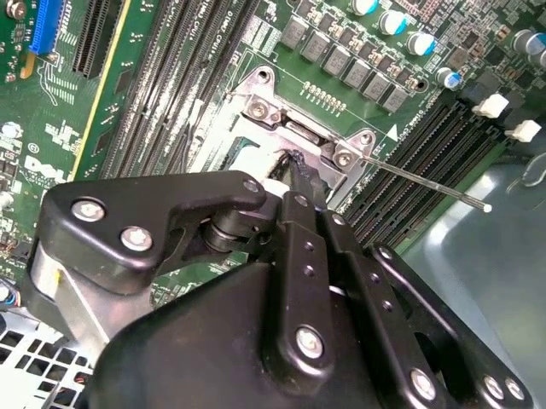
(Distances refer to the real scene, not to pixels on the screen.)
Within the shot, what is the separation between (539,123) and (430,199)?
58mm

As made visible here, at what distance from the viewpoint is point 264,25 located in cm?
13.8

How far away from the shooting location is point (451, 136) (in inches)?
6.22

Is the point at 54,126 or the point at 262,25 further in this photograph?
the point at 54,126

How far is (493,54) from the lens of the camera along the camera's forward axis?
0.466 ft

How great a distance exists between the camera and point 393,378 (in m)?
0.067

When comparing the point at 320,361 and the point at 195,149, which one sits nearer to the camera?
the point at 320,361

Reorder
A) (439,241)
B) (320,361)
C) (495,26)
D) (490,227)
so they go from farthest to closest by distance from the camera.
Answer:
1. (439,241)
2. (490,227)
3. (495,26)
4. (320,361)

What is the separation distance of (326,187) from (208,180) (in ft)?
0.257

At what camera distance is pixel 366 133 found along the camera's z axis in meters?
0.159

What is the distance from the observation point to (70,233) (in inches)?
2.63

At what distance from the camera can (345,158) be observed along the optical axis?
0.532 ft

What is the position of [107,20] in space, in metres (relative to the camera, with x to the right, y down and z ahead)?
(-0.065, -0.072, 0.132)

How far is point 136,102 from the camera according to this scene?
0.499 ft

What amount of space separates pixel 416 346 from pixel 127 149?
0.482ft

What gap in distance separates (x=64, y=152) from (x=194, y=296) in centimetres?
13.8

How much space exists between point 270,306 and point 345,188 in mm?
109

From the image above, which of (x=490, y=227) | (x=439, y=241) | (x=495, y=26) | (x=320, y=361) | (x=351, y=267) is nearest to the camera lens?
(x=320, y=361)

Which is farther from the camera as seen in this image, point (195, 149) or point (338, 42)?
point (195, 149)

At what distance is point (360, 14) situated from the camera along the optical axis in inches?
5.20

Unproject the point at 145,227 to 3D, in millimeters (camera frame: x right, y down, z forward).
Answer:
(-29, 6, 76)

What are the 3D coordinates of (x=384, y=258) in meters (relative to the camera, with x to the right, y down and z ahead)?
(0.040, 0.020, 0.119)

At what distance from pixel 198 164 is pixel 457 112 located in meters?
0.120
